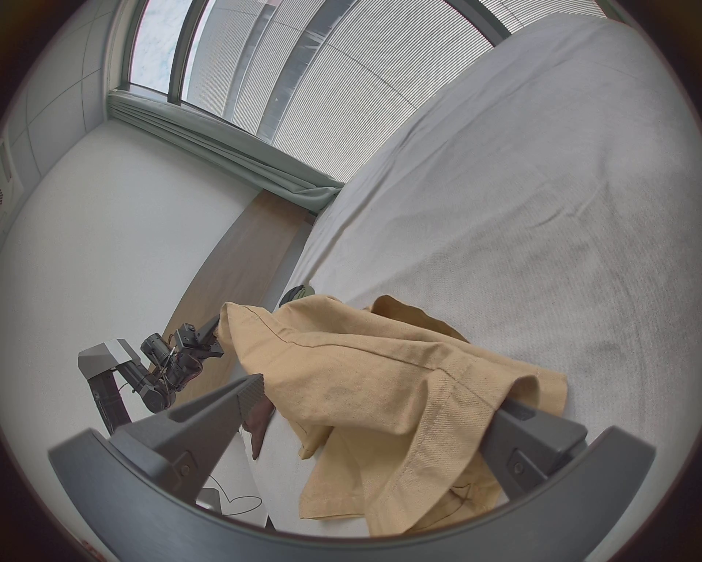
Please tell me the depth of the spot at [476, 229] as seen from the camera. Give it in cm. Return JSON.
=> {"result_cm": 16.8}
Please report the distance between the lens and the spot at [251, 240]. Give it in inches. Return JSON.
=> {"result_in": 42.6}
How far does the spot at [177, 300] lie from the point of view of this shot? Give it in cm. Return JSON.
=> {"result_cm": 75.8}
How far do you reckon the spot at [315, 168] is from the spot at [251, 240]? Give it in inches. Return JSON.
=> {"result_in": 25.4}
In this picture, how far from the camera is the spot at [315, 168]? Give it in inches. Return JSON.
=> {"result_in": 46.0}
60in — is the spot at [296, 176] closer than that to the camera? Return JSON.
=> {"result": true}
